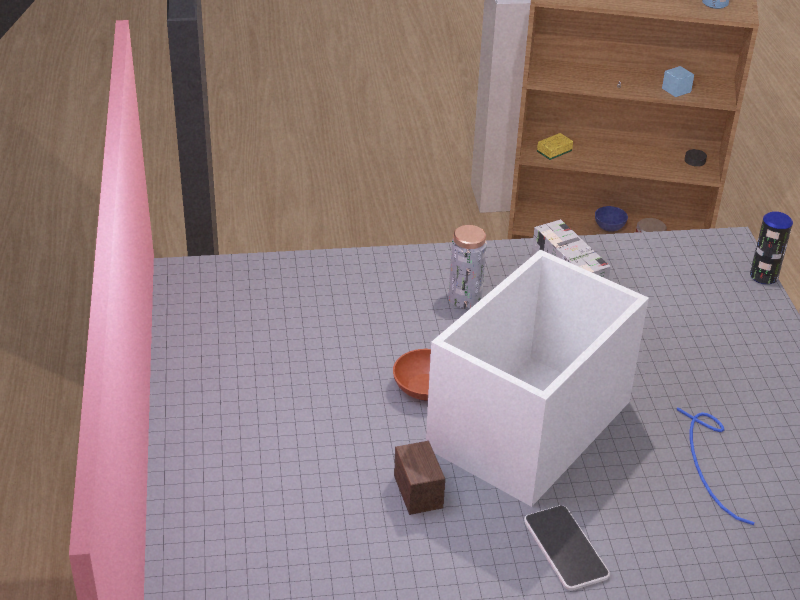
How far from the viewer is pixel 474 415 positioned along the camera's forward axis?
6.427 feet

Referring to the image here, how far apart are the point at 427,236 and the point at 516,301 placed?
2.069 metres

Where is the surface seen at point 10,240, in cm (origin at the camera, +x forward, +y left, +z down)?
(407.9, 121.4, -18.5)

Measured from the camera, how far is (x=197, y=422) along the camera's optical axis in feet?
6.904

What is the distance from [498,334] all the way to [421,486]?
0.999 feet

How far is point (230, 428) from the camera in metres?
2.096

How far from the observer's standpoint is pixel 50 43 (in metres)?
5.106

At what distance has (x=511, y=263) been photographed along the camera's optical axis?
2.466m

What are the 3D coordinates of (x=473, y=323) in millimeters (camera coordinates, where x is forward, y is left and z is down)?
(2002, -112, 36)

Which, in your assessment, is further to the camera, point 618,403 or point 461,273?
point 461,273

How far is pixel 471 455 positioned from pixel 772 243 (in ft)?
2.478

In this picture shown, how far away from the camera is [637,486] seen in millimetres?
2021

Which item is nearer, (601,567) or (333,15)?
(601,567)

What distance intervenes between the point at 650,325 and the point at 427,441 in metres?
0.555

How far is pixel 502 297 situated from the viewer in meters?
2.052

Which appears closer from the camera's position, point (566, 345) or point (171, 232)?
point (566, 345)

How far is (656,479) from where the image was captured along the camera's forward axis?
2.034 meters

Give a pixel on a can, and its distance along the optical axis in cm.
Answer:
[771,247], 238.1 cm
